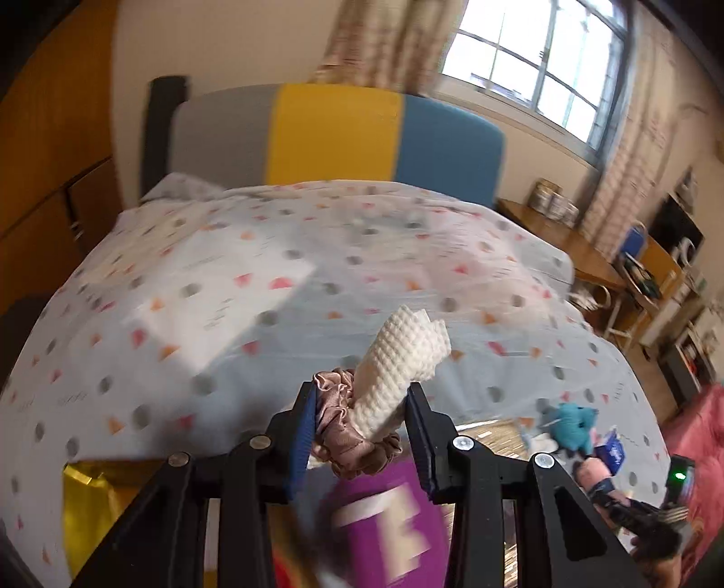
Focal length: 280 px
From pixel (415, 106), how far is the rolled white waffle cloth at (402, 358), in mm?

roughly 873 millimeters

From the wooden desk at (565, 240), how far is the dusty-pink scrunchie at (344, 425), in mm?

roughly 1262 millimeters

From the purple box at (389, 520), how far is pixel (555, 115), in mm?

roughly 1631 millimeters

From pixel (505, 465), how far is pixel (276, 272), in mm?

roughly 453 millimeters

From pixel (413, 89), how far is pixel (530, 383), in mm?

roughly 939 millimeters

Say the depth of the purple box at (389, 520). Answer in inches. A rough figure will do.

The camera is 5 inches from the purple box at (389, 520).

